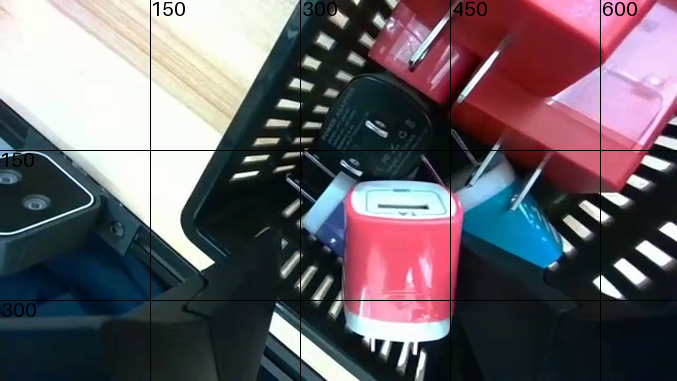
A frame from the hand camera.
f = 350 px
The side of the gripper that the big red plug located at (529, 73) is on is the right.
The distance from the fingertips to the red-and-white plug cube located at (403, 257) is 3 centimeters.
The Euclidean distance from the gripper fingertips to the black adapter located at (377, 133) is 4 centimeters.
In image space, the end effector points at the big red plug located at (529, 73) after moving up.
